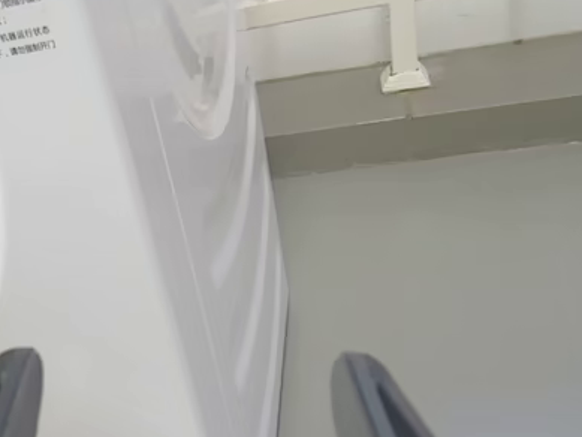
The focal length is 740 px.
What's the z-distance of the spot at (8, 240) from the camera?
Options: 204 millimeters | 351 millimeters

351 millimeters

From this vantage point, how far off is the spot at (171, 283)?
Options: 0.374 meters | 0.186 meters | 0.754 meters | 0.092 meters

0.374 meters

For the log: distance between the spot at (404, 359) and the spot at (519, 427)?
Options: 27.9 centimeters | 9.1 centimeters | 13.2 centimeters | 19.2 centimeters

13.2 centimeters

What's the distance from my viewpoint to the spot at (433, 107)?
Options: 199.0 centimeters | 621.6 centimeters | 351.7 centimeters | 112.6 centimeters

112.6 centimeters

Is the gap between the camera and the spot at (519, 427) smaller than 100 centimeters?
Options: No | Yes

Yes

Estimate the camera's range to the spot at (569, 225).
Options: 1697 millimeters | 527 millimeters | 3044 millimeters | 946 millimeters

946 millimeters

